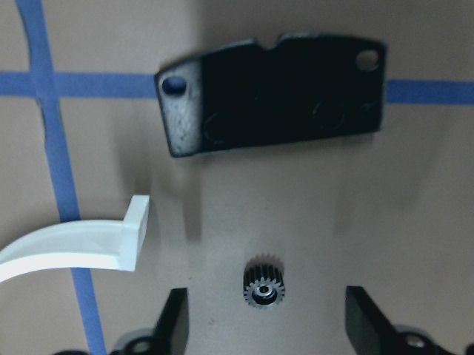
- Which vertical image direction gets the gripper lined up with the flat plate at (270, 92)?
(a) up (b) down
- a
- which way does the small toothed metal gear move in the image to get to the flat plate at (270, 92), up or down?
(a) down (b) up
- b
